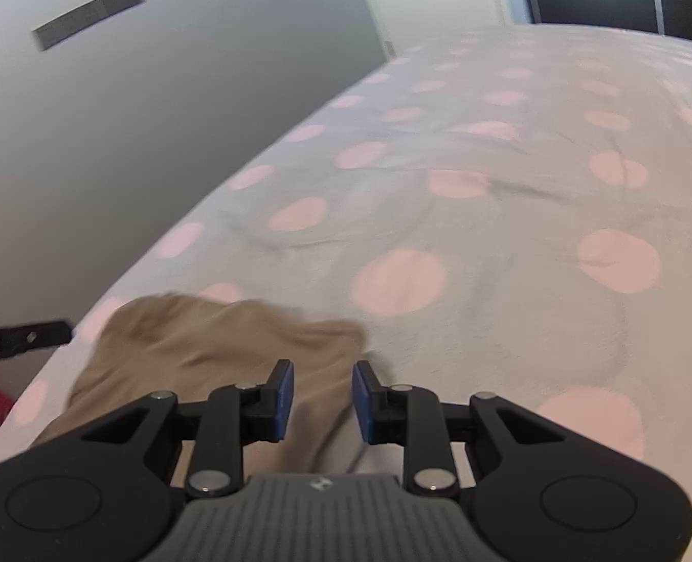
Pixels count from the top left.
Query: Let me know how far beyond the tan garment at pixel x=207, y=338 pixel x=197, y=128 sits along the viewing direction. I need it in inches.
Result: 42.3
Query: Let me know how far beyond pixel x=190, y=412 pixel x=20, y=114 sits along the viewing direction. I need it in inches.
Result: 27.3
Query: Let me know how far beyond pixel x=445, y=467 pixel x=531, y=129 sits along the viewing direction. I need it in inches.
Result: 14.4
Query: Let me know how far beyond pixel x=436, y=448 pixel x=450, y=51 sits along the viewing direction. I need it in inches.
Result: 30.4
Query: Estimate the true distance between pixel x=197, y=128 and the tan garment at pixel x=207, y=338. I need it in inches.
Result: 52.4
